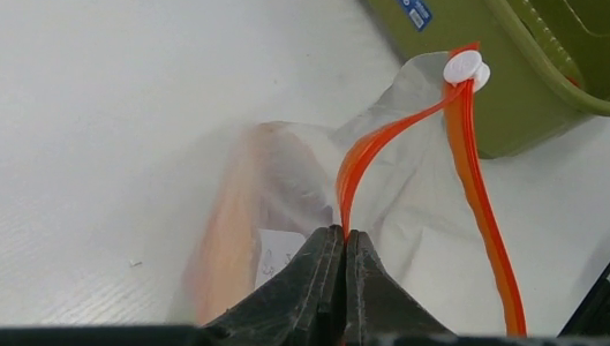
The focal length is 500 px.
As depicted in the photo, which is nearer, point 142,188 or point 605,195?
point 142,188

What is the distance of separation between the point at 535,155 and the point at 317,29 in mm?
293

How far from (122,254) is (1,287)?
3.03 inches

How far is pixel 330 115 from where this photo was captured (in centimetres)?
49.5

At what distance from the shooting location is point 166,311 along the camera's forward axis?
38.5cm

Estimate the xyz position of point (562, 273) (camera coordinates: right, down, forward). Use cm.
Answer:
(28.4, 11.1, 51.9)

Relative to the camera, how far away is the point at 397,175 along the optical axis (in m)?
0.48

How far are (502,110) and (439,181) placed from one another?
9.7 cm

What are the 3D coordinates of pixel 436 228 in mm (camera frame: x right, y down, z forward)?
(132, 56, 487)

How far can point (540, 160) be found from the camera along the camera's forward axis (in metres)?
0.57

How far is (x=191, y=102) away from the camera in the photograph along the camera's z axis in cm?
45.4

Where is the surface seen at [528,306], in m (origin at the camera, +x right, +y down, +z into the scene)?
(0.231, 0.138, 0.490)

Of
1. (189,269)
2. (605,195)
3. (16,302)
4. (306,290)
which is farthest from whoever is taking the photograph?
(605,195)

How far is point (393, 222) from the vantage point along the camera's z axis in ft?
1.56

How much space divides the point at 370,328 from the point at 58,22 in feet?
1.47

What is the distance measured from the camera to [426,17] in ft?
1.54

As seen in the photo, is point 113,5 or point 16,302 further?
point 113,5

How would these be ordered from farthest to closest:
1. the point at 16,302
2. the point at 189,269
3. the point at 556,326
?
1. the point at 556,326
2. the point at 189,269
3. the point at 16,302

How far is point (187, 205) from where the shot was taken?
41.9 centimetres

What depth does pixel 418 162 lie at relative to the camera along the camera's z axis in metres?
0.50

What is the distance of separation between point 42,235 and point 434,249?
331 mm

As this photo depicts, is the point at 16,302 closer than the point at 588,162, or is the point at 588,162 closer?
the point at 16,302

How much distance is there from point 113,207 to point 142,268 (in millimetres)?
53
